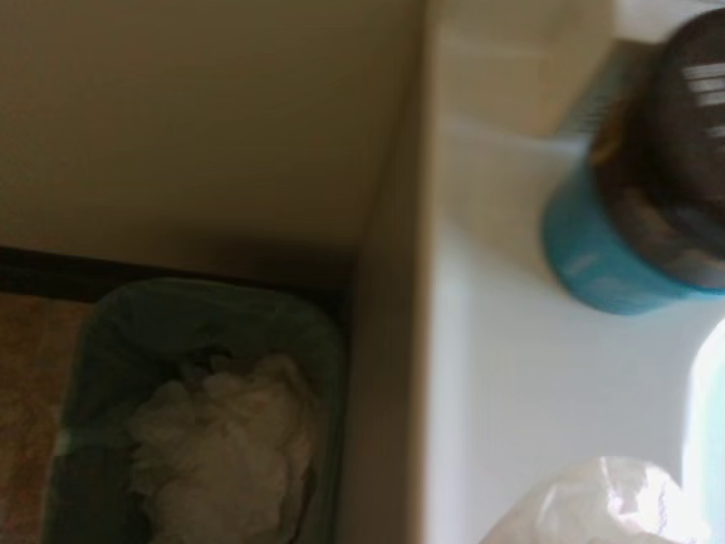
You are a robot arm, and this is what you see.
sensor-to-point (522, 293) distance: 12.8 in
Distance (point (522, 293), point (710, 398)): 3.5 in
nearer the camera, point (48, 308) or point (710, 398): Point (710, 398)
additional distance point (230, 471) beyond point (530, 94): 20.9 in
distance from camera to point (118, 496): 34.9 in
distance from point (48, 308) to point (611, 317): 39.8 in
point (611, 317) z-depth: 12.8 in
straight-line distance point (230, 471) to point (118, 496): 5.2 in
